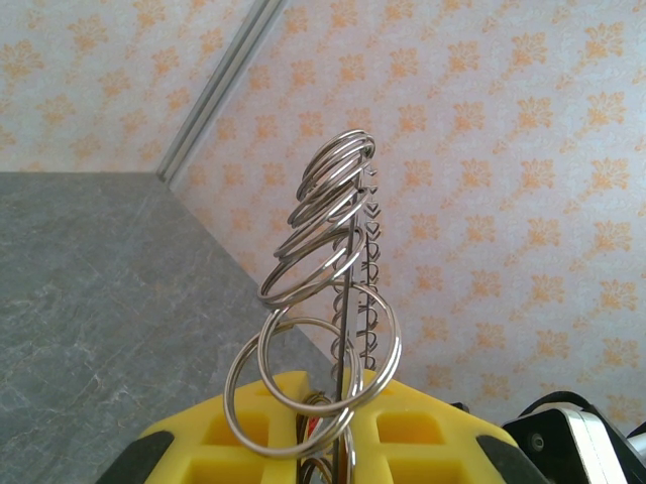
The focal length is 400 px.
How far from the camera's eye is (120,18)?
557mm

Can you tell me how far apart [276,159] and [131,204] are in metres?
0.279

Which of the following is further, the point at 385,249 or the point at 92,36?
the point at 385,249

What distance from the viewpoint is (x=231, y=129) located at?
0.816 meters

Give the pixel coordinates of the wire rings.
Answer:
(318, 237)

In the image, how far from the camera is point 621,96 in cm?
56.3

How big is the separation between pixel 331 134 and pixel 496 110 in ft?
0.921

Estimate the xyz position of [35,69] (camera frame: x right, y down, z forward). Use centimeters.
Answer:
(-37.3, -23.0, 52.0)

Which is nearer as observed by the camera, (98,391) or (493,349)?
(98,391)

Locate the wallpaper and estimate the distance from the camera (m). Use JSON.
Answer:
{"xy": [525, 151], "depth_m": 0.622}

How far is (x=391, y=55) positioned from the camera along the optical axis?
0.675 metres

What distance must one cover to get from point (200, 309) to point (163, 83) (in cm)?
40.7

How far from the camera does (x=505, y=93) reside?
620 mm

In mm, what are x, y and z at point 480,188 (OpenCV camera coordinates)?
(270, -91, 656)

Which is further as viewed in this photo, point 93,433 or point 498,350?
point 498,350

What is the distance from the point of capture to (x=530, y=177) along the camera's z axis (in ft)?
2.053

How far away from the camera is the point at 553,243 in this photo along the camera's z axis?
629mm

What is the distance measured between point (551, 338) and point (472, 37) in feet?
1.656

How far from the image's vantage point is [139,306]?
21.31 inches
